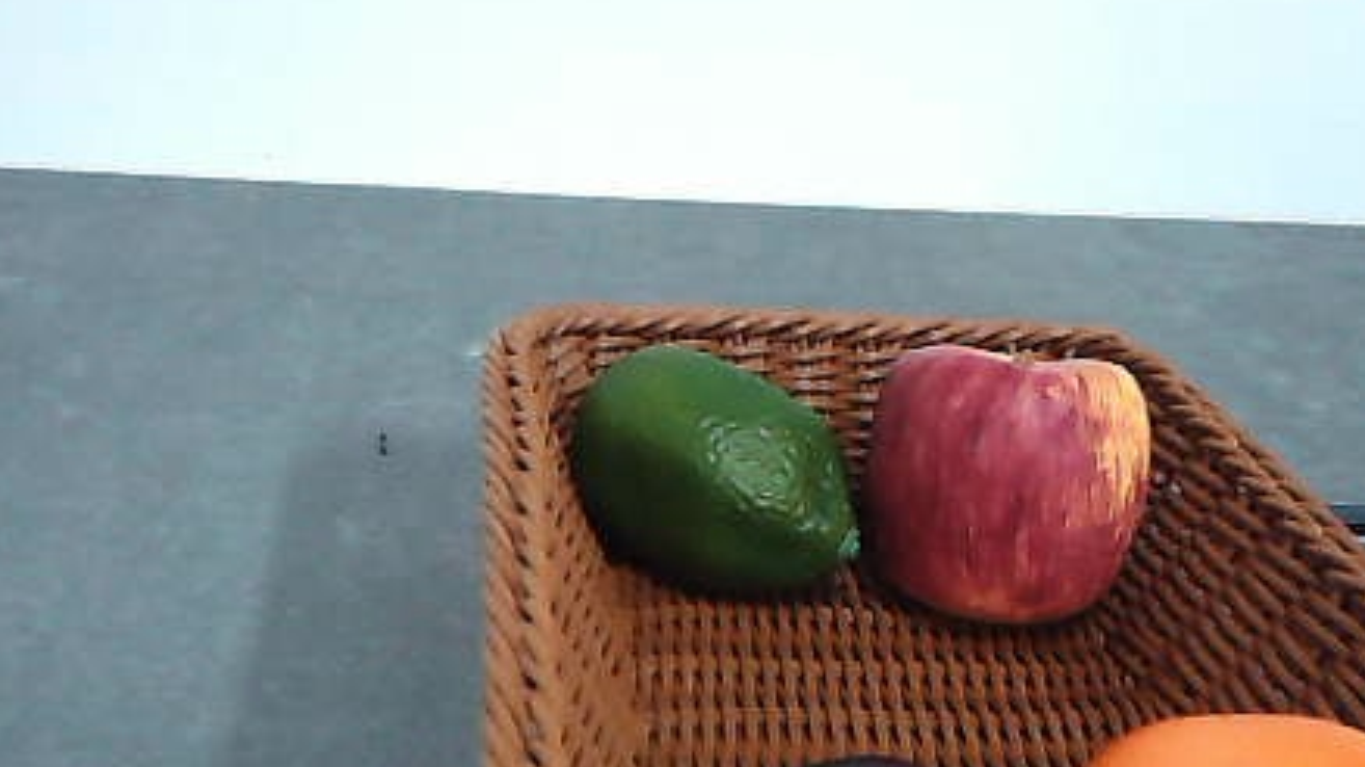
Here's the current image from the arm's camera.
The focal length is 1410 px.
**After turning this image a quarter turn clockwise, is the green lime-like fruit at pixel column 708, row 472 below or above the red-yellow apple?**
Above

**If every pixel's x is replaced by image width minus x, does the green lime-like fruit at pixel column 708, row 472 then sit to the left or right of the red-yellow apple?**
Right

